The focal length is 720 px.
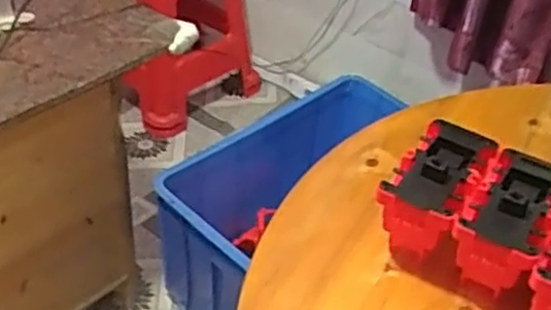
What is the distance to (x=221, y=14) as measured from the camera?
2201mm

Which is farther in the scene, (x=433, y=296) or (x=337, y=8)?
(x=337, y=8)

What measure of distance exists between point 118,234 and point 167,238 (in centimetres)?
10.4

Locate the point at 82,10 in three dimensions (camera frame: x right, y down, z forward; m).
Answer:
(-0.342, -0.256, 1.282)

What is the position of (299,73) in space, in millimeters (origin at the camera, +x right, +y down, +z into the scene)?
(78, -269, 2393)

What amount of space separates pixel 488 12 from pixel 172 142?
93.2 centimetres

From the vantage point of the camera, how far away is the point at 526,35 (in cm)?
186.6

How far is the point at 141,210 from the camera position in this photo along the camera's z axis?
1.78m

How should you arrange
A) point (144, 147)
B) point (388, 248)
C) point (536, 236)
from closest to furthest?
point (536, 236) < point (388, 248) < point (144, 147)

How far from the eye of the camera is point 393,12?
2249 millimetres

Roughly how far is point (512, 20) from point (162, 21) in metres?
0.96

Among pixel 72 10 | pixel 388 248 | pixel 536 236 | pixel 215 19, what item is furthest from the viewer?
pixel 215 19

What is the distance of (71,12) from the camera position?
129.9cm

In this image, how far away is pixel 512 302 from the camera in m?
0.72

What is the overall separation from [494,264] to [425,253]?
7.6 cm

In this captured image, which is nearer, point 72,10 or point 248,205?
point 72,10

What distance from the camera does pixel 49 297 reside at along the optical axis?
1.28 m

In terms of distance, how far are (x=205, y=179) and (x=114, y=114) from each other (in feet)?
1.30

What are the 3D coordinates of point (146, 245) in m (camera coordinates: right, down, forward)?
(-0.326, 0.230, 1.819)

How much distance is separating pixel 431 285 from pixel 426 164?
0.410 feet

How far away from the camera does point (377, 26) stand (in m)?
2.30

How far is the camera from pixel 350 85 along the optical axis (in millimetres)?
1778

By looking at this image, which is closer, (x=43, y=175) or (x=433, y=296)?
(x=433, y=296)
